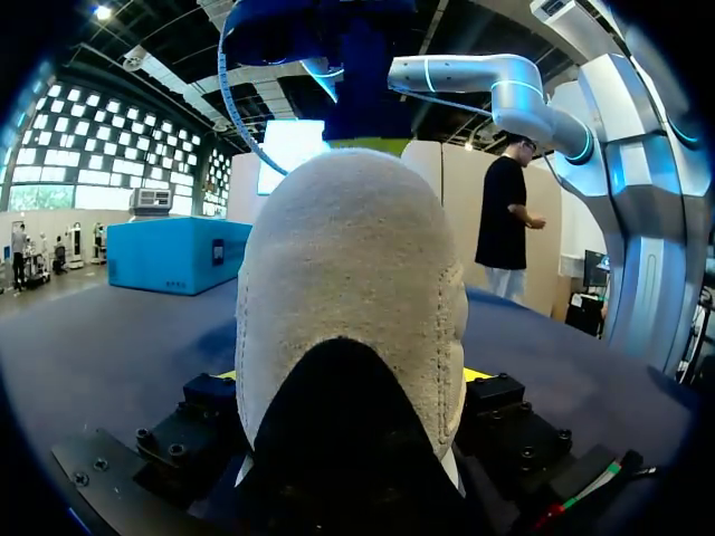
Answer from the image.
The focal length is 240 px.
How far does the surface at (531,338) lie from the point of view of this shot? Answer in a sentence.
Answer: Judging by eye, the surface at (531,338) is 23.8 cm from the camera.
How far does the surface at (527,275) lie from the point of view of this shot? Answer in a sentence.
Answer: Judging by eye, the surface at (527,275) is 212.4 cm from the camera.
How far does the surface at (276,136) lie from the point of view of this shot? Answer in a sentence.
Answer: Judging by eye, the surface at (276,136) is 153.7 cm from the camera.
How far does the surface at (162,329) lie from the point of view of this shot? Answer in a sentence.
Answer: Judging by eye, the surface at (162,329) is 20.4 cm from the camera.
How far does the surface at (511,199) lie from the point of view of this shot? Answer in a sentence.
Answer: Judging by eye, the surface at (511,199) is 119.1 cm from the camera.
